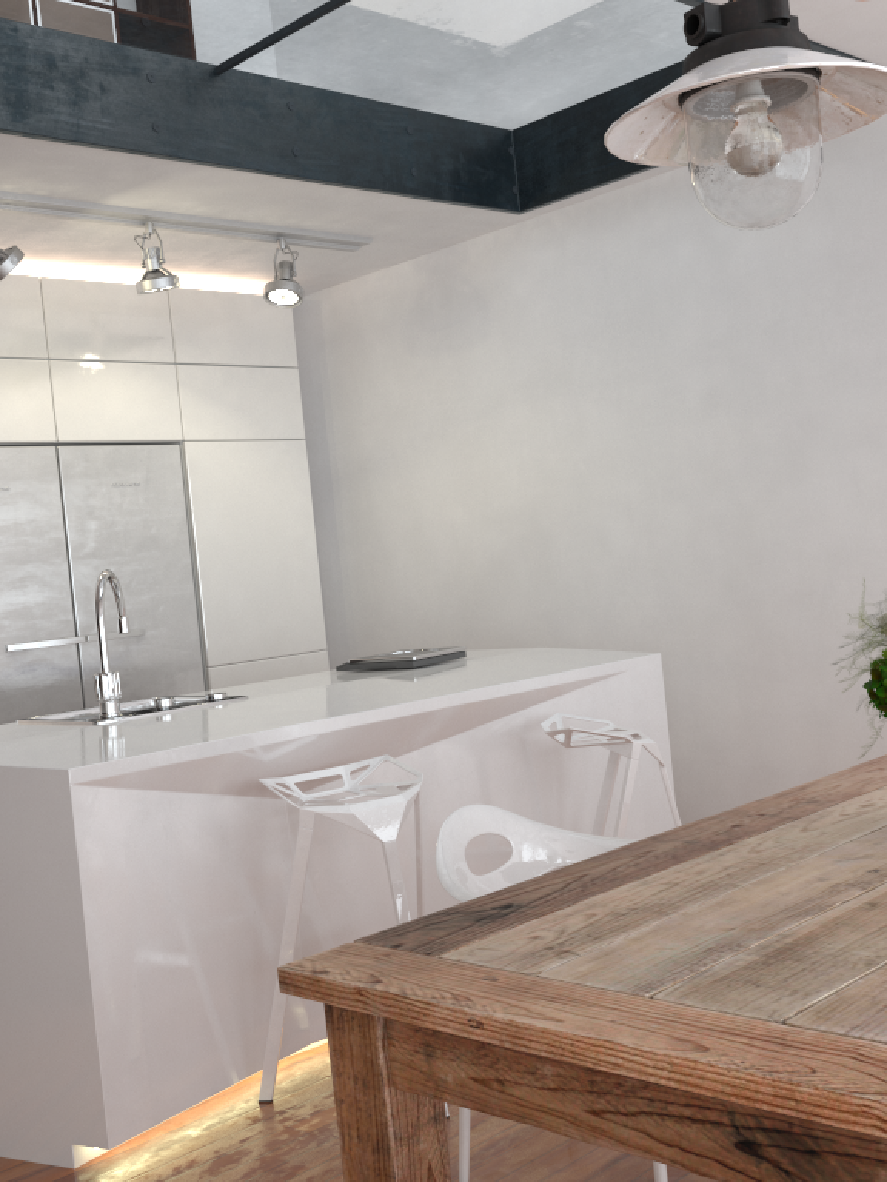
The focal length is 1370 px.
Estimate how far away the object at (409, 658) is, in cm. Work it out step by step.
Opposite edges: (337, 668), (466, 653)
Actual size ~ 43.1 cm
Size in pixels = sqrt((466 - 337)**2 + (668 - 653)**2) = 130 px
Depth = focal length * actual size / size in pixels = 1370 * 43.1 / 130 = 454.2 cm
